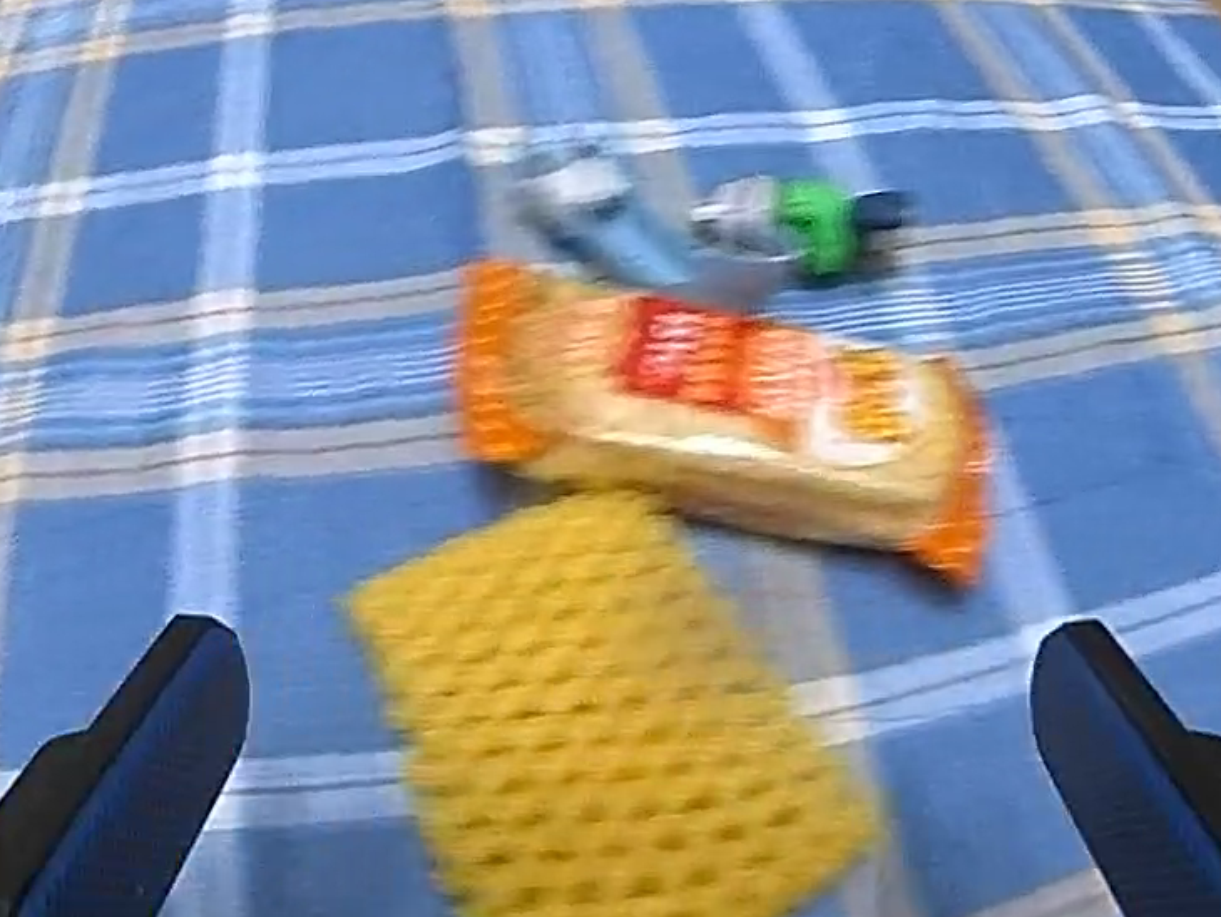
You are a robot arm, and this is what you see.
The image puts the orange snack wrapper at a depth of 174 millimetres.
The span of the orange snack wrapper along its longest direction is 100 millimetres.
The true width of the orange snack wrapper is 38 millimetres.
